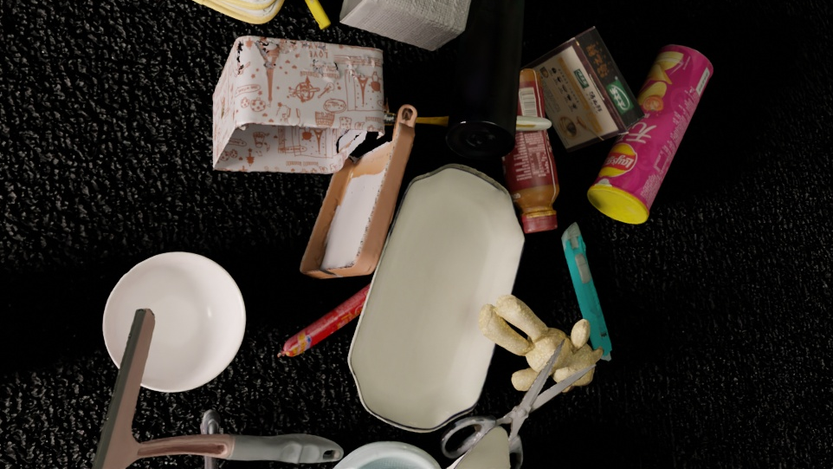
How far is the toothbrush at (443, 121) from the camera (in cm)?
83.2
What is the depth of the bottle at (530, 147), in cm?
86.6
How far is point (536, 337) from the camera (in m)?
0.785
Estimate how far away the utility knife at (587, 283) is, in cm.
88.9
